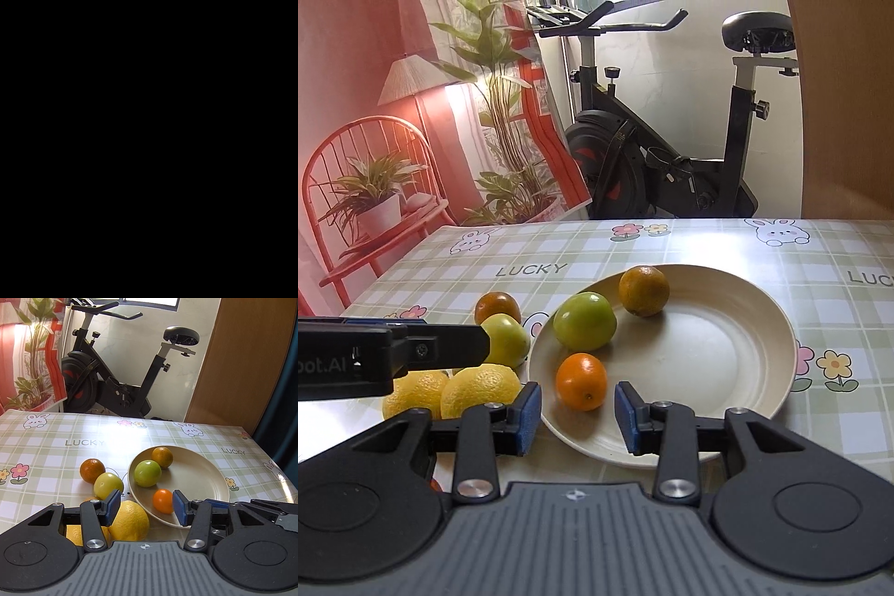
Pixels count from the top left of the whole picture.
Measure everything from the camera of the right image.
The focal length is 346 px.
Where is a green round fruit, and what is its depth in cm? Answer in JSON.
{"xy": [585, 320], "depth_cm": 25.3}
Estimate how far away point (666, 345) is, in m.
0.257
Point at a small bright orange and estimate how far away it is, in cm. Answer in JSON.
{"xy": [581, 381], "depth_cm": 21.1}
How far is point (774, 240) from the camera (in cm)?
34.0
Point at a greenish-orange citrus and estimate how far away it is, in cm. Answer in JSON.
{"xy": [644, 291], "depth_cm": 26.7}
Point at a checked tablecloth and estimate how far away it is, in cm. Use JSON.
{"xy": [855, 323], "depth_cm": 21.7}
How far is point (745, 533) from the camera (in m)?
0.039
